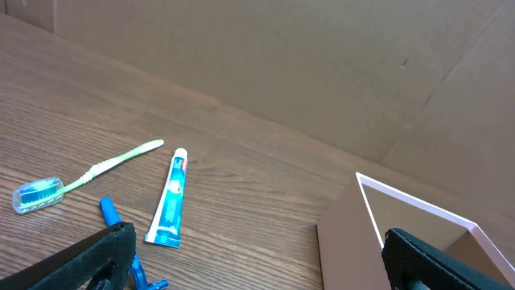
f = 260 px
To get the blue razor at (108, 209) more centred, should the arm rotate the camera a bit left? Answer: Yes
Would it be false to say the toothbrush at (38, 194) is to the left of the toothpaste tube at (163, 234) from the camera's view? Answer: No
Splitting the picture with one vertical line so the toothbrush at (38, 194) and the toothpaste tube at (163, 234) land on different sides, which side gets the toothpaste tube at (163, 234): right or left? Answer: Right
